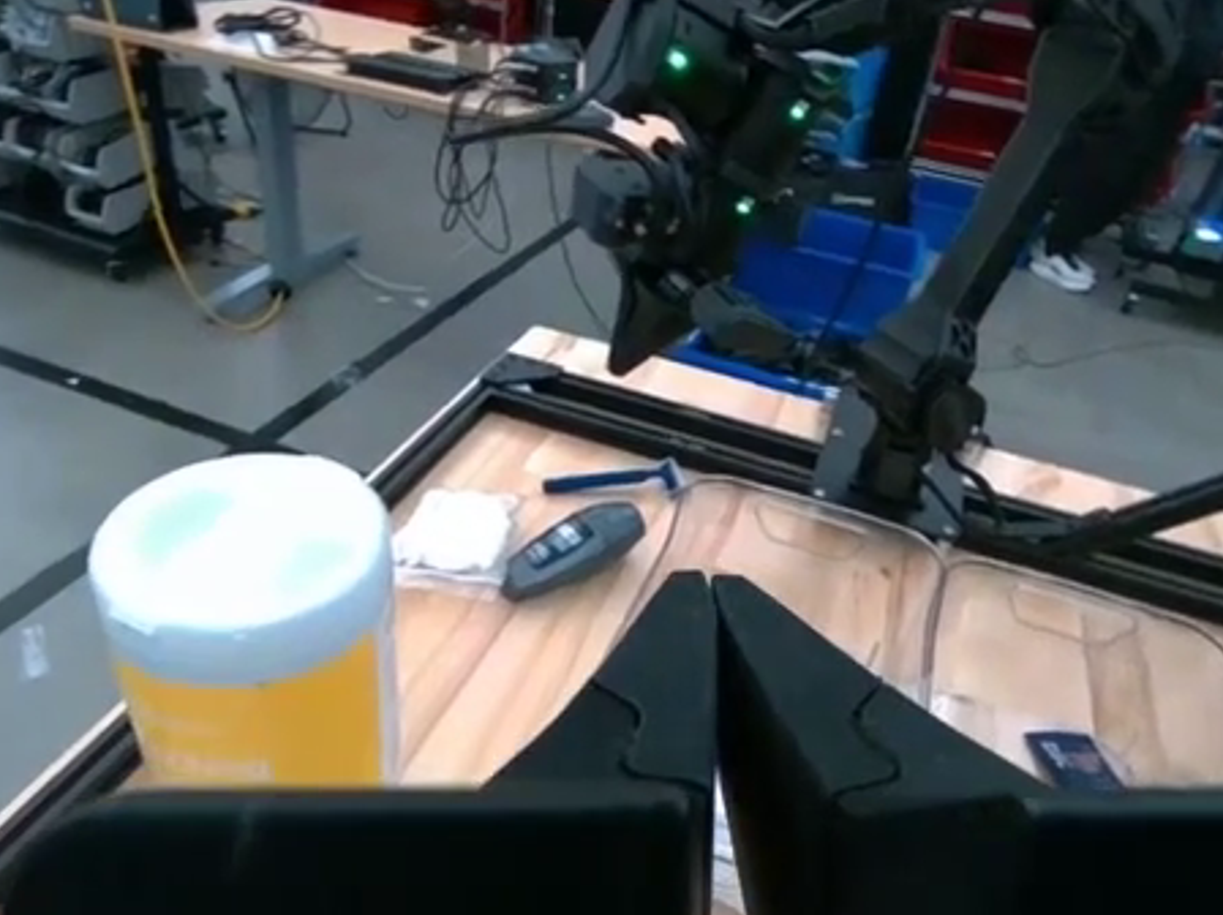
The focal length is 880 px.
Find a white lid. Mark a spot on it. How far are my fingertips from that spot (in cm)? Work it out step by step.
Where the fingertips would meet: at (712, 622), depth ≈ 11.0 cm
White lid: at (238, 573), depth ≈ 31.4 cm
Ahead = object depth − fingertip depth = 31.4 − 11.0 = 20.4 cm
Right of the fingertips ≈ -15.0 cm
Down from the fingertips ≈ 1.9 cm
Distance = √(ahead² + right² + down²) = √(20.4² + (-15.0)² + 1.9²) = 25.4 cm
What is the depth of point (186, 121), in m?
2.820
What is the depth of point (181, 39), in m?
2.175
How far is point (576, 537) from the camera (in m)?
0.633
